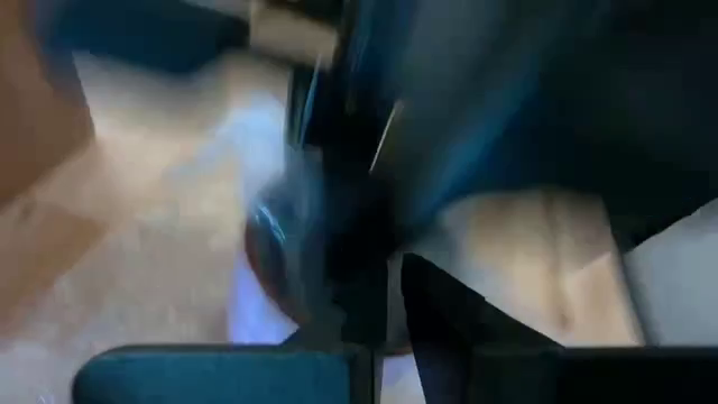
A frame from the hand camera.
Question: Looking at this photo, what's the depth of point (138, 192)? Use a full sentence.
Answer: The distance from the camera to point (138, 192) is 0.257 metres.

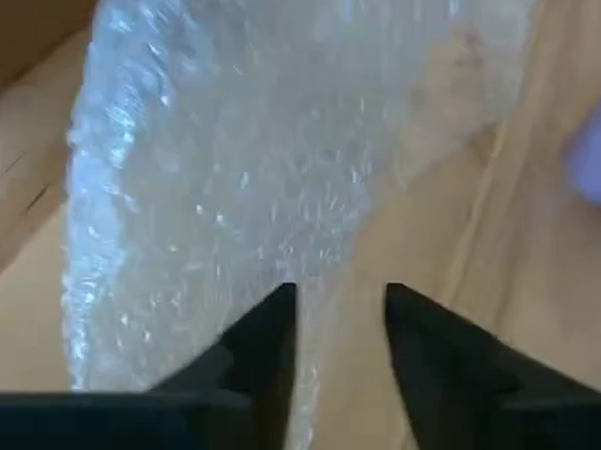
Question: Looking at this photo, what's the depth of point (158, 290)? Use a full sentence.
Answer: The distance from the camera to point (158, 290) is 0.203 metres.

